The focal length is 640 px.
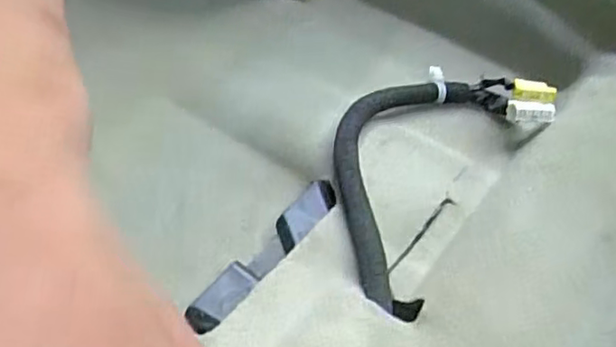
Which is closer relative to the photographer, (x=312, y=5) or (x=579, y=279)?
(x=579, y=279)

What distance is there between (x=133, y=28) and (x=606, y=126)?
50.4 cm

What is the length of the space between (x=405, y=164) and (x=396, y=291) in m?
0.123

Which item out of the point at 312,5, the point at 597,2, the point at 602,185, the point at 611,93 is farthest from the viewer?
the point at 312,5

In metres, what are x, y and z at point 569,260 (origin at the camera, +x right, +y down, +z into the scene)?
(0.179, 0.060, 0.436)

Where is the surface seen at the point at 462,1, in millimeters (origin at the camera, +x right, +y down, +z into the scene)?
(155, -172, 636)

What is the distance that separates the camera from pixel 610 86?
0.536 metres

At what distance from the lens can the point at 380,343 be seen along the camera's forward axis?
410 mm

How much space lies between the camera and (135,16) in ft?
2.420

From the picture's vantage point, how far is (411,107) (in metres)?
0.578

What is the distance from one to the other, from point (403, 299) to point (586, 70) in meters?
0.293

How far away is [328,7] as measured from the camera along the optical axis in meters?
0.690

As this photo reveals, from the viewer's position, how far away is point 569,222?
45.5 centimetres

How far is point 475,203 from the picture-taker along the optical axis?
50.0 cm

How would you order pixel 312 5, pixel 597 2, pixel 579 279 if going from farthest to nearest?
pixel 312 5 → pixel 597 2 → pixel 579 279

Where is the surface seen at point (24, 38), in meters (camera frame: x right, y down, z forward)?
(-0.058, -0.028, 0.130)

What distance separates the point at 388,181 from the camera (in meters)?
0.519

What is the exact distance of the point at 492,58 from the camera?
646mm

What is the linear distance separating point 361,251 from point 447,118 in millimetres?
179

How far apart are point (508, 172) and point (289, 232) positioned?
18.4cm

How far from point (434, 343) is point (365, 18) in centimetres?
38.8

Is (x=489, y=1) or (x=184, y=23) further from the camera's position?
(x=184, y=23)

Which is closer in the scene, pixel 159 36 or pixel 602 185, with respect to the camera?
pixel 602 185
